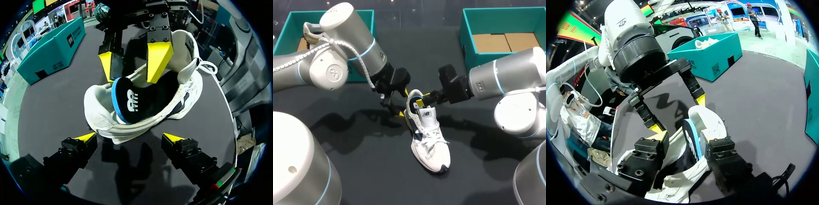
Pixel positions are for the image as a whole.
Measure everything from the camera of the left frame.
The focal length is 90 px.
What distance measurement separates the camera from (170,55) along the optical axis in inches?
2.98

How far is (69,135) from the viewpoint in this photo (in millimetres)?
165

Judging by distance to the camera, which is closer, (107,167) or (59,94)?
(107,167)

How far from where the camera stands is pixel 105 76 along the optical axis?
240 mm

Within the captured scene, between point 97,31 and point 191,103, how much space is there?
631 millimetres

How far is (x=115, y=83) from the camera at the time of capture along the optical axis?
0.09m

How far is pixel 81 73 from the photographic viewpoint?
0.805 feet

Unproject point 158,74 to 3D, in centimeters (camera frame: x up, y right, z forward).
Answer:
(2.6, 2.3, 8.0)

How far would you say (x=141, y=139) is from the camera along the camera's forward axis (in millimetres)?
175

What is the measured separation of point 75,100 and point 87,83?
0.06 metres

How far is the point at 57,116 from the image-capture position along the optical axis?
17.9cm

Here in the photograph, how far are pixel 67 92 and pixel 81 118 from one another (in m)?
0.10

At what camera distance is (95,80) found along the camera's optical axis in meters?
0.23

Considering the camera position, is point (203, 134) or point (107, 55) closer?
point (107, 55)

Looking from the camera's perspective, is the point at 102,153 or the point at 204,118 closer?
the point at 102,153

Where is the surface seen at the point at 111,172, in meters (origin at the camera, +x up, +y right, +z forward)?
(-0.144, -0.046, 0.140)

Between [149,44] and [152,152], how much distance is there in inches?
7.26
